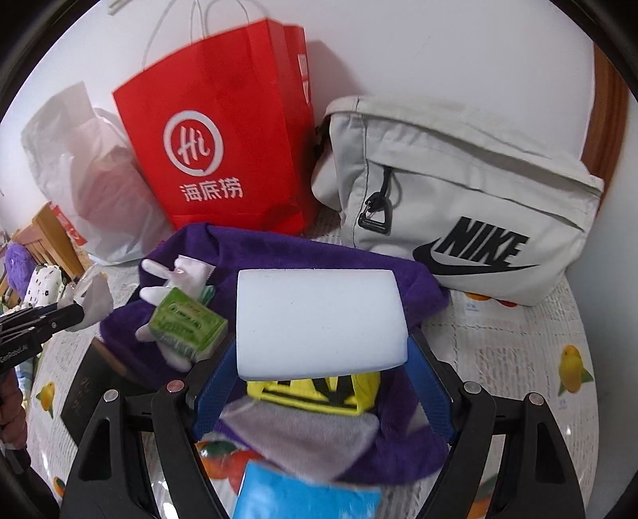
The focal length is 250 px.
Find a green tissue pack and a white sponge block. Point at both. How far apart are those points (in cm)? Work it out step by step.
Green tissue pack: at (180, 323), depth ≈ 20.1 cm
White sponge block: at (304, 323), depth ≈ 10.5 cm
Offset in the image plane ≈ 13.1 cm
Depth offset = 20.1 − 10.5 = 9.6 cm
Straight-line distance = √(offset in the image plane² + depth offset²) = √(13.1² + 9.6²) = 16.2 cm
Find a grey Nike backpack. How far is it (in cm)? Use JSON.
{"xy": [435, 183], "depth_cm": 18.5}
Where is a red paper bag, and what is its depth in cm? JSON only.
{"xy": [218, 121], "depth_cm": 20.1}
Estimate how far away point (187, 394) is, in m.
0.065
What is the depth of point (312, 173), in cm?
29.2
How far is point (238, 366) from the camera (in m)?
0.092
